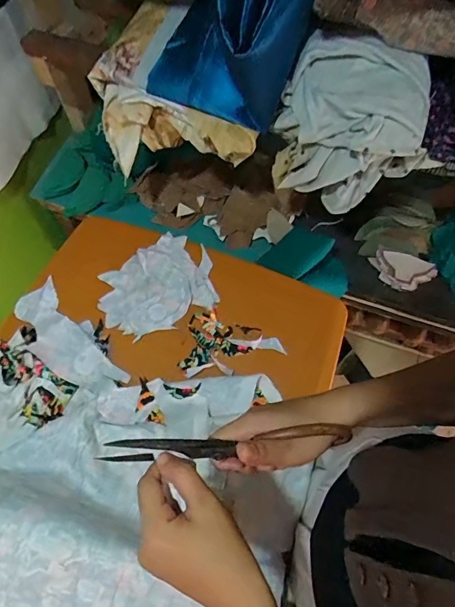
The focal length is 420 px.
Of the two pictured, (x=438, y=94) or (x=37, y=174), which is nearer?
(x=438, y=94)

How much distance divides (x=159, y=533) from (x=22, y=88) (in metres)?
0.861

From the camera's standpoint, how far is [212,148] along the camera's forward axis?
1.957 feet

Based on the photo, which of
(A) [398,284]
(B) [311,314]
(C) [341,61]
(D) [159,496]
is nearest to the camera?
(D) [159,496]

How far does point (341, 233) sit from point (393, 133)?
29.5 cm

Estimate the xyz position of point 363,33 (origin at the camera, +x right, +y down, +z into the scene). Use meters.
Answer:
(0.167, -0.332, 0.512)

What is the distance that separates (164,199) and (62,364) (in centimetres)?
39.5

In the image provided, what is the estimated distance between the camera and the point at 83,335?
61.6 centimetres

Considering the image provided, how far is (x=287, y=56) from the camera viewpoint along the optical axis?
52.4cm

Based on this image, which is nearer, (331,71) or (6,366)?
(331,71)

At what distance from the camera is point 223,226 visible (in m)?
0.808

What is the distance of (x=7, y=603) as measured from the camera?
1.419ft

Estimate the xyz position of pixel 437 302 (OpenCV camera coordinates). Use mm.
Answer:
(370, -2, 734)

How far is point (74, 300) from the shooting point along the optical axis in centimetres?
64.5

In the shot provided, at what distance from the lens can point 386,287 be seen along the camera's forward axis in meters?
0.745

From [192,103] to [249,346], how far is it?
0.342 metres

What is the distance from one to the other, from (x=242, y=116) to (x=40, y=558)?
56.8 cm

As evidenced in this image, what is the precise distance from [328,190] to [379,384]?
1.140 ft

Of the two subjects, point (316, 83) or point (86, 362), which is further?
point (86, 362)

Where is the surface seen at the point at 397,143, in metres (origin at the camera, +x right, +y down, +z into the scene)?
(0.207, -0.195, 0.507)

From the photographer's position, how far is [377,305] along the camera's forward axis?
0.760 meters

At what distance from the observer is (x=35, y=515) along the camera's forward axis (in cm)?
43.9

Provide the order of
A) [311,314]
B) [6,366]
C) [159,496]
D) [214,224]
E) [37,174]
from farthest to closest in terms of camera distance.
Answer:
[37,174] > [214,224] > [311,314] > [6,366] > [159,496]
